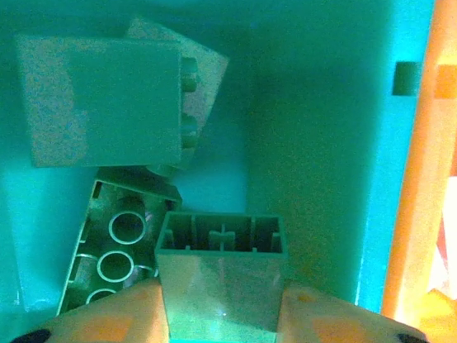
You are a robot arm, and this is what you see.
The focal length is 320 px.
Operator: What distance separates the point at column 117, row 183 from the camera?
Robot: 10.7 centimeters
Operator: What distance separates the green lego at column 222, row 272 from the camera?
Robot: 7.6 centimeters
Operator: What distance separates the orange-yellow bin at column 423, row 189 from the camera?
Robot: 8.1 centimeters
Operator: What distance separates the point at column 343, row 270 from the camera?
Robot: 9.1 centimeters
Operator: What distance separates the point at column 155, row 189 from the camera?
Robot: 11.5 centimeters
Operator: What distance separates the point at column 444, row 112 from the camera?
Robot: 7.8 centimeters
